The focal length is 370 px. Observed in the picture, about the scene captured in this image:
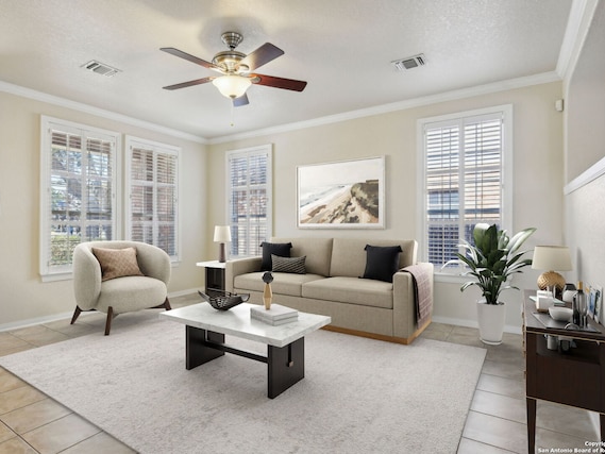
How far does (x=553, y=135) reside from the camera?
376cm

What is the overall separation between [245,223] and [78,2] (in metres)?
3.91

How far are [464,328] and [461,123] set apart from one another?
2.29 metres

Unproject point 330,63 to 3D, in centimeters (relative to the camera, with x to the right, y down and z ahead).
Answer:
(26, -153, 342)

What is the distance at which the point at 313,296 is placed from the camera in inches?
158

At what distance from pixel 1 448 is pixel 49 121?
146 inches

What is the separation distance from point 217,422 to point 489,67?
381 cm

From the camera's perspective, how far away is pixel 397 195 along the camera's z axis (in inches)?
182

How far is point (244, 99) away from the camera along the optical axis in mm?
3243

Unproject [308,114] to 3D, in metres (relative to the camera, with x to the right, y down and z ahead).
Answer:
(0.08, -1.54, 5.01)

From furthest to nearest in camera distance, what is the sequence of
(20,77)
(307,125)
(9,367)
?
(307,125), (20,77), (9,367)

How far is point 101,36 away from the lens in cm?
286

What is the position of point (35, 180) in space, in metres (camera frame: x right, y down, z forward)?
(-3.11, -0.54, 4.14)

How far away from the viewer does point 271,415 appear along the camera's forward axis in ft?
7.12

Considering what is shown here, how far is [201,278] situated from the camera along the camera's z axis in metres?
6.27

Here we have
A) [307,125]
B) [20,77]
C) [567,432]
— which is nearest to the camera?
[567,432]

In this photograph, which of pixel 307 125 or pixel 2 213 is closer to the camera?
pixel 2 213

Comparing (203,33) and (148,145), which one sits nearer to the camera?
(203,33)

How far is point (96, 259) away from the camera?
12.4 feet

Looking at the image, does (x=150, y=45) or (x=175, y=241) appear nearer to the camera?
(x=150, y=45)

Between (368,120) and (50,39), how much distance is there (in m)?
3.50

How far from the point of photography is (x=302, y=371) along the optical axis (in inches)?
106

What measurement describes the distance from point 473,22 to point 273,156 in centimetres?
341
